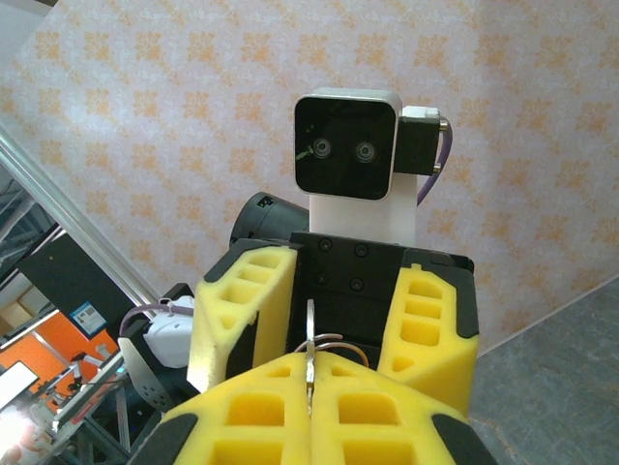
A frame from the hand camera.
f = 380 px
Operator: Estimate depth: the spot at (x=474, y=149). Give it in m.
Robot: Roughly 0.633 m
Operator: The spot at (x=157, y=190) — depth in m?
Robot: Roughly 0.713 m
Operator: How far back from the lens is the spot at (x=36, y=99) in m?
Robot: Roughly 0.689 m
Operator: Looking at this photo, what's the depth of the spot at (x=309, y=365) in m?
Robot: Roughly 0.081 m
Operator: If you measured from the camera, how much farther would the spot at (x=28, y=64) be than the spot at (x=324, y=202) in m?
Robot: Roughly 0.502 m
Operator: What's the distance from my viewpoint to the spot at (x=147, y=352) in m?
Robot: Roughly 0.391 m
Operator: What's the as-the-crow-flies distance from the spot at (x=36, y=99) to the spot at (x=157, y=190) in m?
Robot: Roughly 0.272 m
